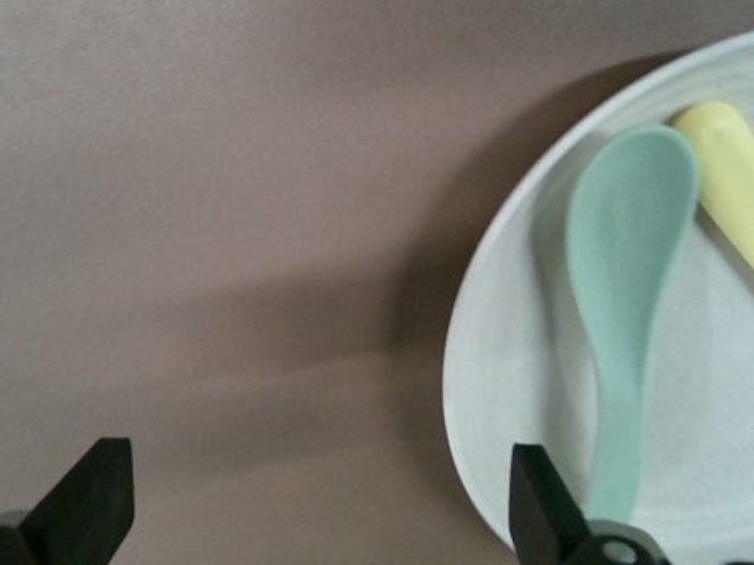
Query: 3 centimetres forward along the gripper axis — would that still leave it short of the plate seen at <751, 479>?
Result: Yes
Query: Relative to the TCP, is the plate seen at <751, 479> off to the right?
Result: Yes
